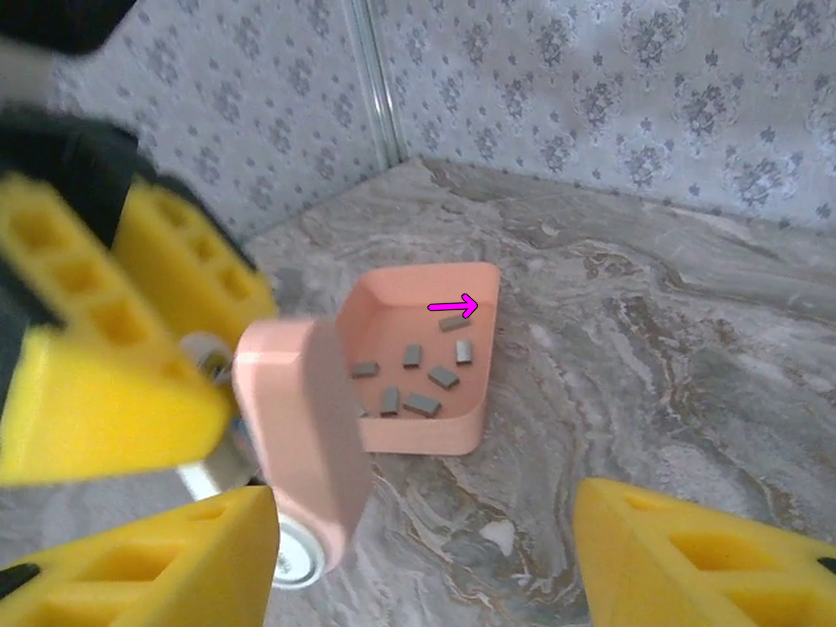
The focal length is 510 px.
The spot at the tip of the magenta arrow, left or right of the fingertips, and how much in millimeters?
right: 51 mm
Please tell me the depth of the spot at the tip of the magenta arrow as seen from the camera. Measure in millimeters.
467 mm
